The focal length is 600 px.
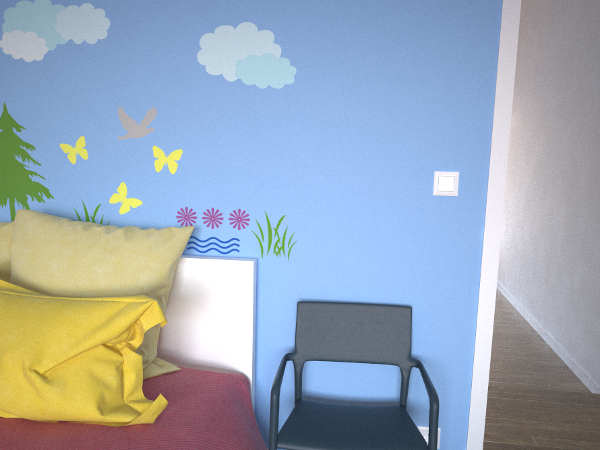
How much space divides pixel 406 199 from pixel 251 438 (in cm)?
93

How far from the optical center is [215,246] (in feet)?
7.00

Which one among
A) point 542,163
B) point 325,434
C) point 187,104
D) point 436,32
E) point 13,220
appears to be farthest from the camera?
point 542,163

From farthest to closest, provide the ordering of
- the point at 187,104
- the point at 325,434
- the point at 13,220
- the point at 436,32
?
1. the point at 13,220
2. the point at 187,104
3. the point at 436,32
4. the point at 325,434

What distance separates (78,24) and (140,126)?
41 centimetres

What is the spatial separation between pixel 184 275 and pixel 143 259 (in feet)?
0.71

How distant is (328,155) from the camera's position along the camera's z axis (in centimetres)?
205

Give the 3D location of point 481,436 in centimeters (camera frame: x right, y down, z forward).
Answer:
(64, 74, 207)

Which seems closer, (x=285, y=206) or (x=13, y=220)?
(x=285, y=206)

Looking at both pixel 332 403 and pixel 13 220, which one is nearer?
pixel 332 403

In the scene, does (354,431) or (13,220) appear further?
(13,220)

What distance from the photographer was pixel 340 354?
6.66ft

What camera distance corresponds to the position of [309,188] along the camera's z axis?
207 centimetres

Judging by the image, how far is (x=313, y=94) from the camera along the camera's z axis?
2033mm

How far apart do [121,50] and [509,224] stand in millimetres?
5321

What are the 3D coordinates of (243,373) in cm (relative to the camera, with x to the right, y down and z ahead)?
(-20, 53, 209)

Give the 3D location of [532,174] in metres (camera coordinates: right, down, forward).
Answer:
(2.18, -0.47, 5.70)

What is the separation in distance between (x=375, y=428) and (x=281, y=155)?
3.12ft

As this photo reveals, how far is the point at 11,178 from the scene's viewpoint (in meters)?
2.21

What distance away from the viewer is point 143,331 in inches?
62.1

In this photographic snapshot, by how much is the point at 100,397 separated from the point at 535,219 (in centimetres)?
480

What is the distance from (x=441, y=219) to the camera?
2.02 m

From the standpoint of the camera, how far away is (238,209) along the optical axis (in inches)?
83.0
